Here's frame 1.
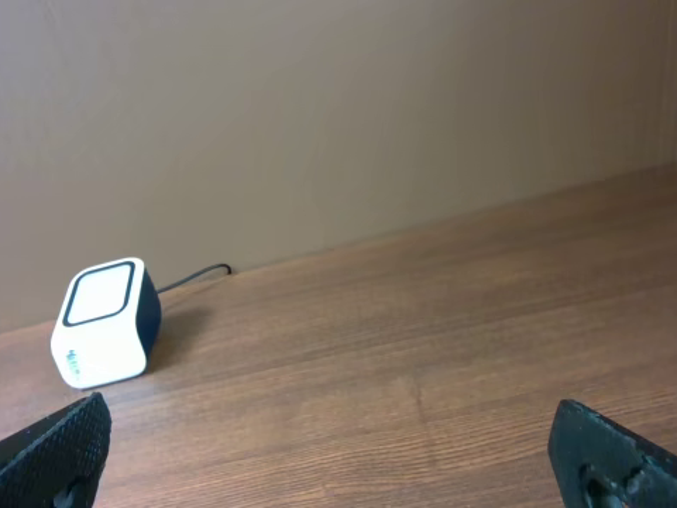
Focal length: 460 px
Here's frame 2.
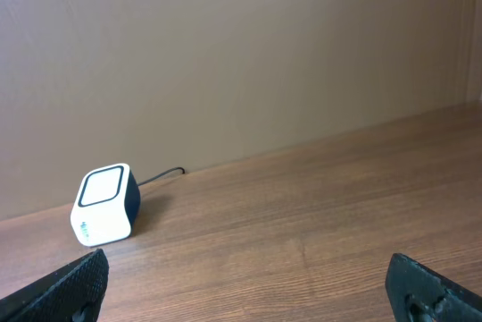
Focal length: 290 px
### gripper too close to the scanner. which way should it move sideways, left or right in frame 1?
right

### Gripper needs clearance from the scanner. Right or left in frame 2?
right

